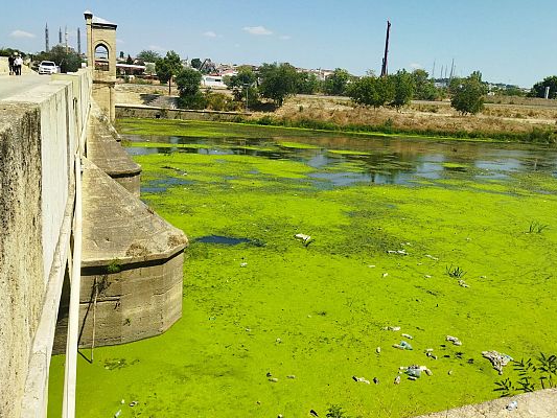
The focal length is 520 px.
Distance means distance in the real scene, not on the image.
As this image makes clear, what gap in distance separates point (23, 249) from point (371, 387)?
5.83 metres

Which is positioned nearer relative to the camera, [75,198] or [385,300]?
[75,198]

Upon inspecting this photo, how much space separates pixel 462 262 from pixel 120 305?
28.3 ft

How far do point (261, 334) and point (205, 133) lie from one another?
36.3 meters

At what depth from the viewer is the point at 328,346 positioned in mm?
8367

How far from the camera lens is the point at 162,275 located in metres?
8.36

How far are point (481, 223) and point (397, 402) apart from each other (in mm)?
11830

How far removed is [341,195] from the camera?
20.3m

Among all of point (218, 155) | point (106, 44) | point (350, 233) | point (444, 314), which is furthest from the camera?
point (106, 44)

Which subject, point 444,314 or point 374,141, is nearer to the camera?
point 444,314

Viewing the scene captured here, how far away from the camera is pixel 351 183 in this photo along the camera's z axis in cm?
2361

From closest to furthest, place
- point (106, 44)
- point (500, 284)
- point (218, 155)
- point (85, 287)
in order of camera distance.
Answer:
point (85, 287)
point (500, 284)
point (218, 155)
point (106, 44)

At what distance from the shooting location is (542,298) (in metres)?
10.9

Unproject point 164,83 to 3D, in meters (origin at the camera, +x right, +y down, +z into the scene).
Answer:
(-17.07, -18.89, 77.82)

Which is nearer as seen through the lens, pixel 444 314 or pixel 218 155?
pixel 444 314

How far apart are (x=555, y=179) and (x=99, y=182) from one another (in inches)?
1091

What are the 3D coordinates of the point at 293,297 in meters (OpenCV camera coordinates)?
(0.29, 1.75, 10.21)

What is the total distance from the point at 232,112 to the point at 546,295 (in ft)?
163

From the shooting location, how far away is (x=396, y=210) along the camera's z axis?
18367mm

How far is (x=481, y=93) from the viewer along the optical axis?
6546 cm

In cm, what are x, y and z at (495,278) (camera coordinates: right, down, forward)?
(510, 163, 1200)

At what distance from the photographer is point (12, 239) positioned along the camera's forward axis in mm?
2291

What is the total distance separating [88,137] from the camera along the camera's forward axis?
16382mm
